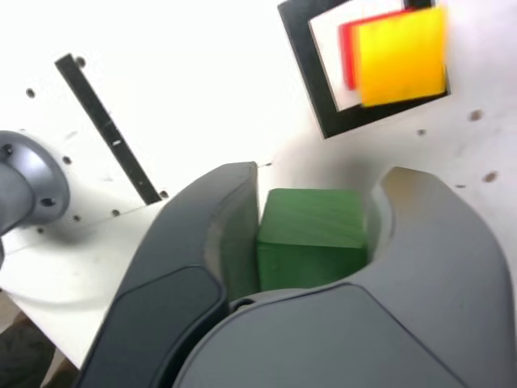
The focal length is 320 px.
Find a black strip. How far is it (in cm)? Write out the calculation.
Location: (70, 72)
Edge pixels: (62, 58), (154, 202)
Size in pixels = √((154 - 62)² + (202 - 58)²) = 171 px
Actual size ≈ 14.9 cm
Depth = focal length × actual size / size in pixels = 320 × 14.9 / 171 = 27.9 cm
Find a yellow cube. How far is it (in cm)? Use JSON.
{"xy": [399, 54], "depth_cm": 15.7}
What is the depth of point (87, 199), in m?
0.33
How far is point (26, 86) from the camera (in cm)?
28.4
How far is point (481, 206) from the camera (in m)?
0.27
